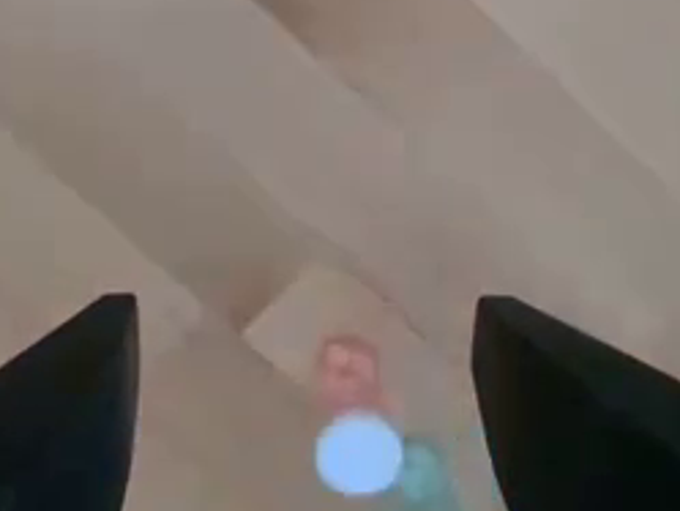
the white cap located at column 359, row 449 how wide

~2.7 centimeters

